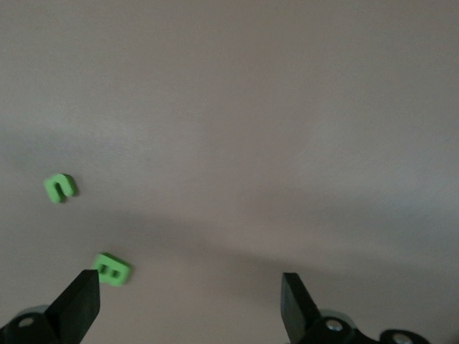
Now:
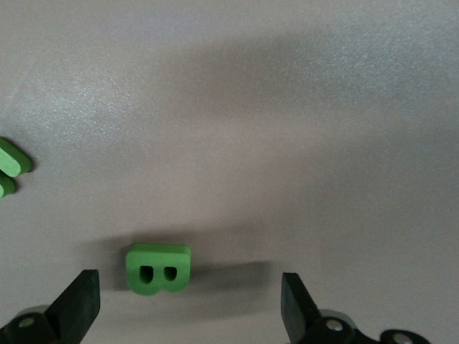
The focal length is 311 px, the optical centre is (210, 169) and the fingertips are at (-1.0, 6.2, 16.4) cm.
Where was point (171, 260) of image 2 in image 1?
[118, 266]
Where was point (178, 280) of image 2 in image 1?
[120, 279]
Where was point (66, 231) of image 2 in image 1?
[76, 231]
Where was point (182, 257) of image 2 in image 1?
[124, 267]
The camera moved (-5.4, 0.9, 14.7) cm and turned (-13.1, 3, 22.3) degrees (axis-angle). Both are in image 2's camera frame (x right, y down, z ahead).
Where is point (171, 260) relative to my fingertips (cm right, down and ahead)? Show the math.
Match in image 1: (118, 266)
Lens distortion: small, but the parallax is too slight for a reliable depth
Depth ≈ 14.6 cm
Right of the camera = (x - centre x) * depth / focal length = (171 - 210) * 14.6 / 311 = -1.8 cm
Down from the camera = (y - centre y) * depth / focal length = (260 - 169) * 14.6 / 311 = 4.3 cm
Offset = (right, down, depth) - fingertips = (-1.8, 4.3, 14.6) - (-1.0, 6.2, 16.4) = (-0.8, -1.9, -1.8) cm
Between the fingers? no
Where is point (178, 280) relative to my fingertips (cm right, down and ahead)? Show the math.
Match in image 1: (120, 279)
Lens distortion: small
With the camera's turn undone = (120, 279) rotated by (13.1, -3, -22.3) degrees = (142, 233)
Shift in y = 233 - 280 = -47 px
Pixels from centre = 233 - 169 = 64 px
Depth = (focal length * move down - pixels from centre * move ahead) / shift = (311 * 0.9 - 64 * 14.7) / (-47) = (279.9 - 940.8) / (-47) = -660.9 / (-47) = 14.1 cm
Right of the camera = (x - centre x) * depth / focal length = (178 - 210) * 14.1 / 311 = -1.5 cm
Down from the camera = (y - centre y) * depth / focal length = (280 - 169) * 14.1 / 311 = 5.0 cm
Offset = (right, down, depth) - fingertips = (-1.5, 5.0, 14.1) - (-1.0, 6.2, 16.4) = (-0.5, -1.2, -2.3) cm
Between the fingers? maybe
